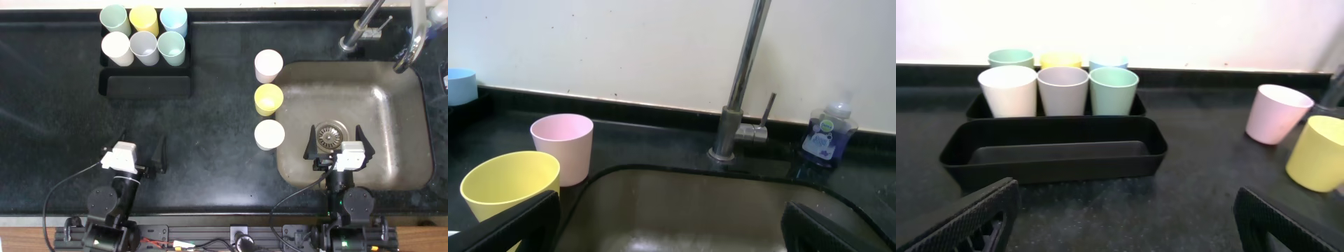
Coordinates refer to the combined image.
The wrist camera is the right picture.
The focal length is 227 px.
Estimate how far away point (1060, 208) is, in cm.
25.9
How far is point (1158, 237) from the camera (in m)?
0.241
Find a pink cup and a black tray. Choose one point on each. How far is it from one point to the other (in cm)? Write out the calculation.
Pink cup: pixel (1275, 112), depth ≈ 37.2 cm
Black tray: pixel (1053, 150), depth ≈ 33.6 cm
Difference across the image ≈ 36.1 cm
Depth difference = 37.2 − 33.6 = 3.6 cm
Total distance = √(difference across the image² + depth difference²) = √(36.1² + 3.6²) = 36.3 cm
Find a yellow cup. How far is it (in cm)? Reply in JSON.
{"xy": [1321, 153], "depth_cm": 29.3}
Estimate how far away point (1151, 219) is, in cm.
25.9
